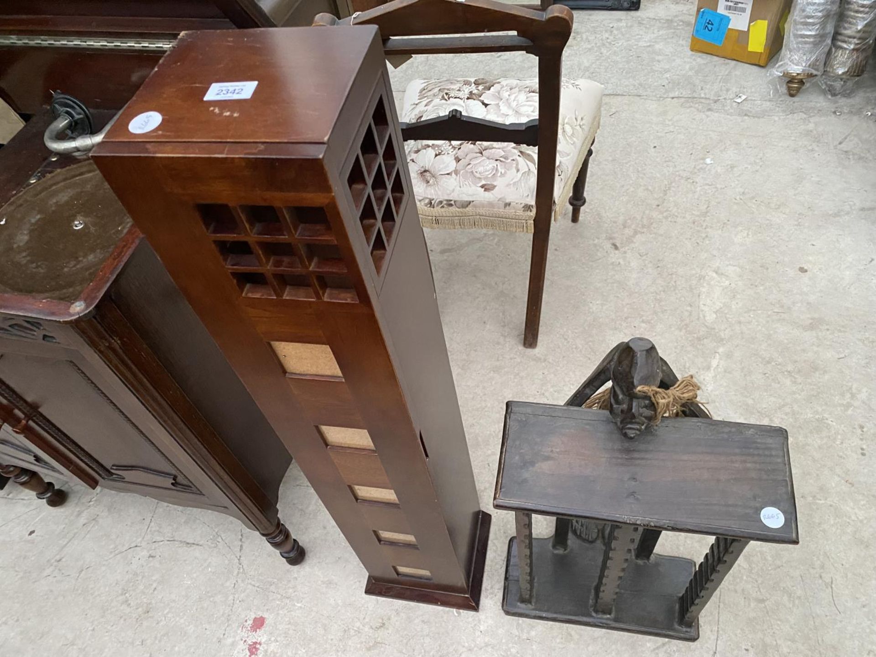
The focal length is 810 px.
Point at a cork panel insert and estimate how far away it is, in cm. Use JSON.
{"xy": [306, 359], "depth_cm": 93.1}
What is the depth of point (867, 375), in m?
1.685
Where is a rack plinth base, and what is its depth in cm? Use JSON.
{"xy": [581, 580], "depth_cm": 144.9}
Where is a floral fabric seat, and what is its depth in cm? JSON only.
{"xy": [492, 164], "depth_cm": 158.0}
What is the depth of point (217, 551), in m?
1.596
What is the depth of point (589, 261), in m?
1.995
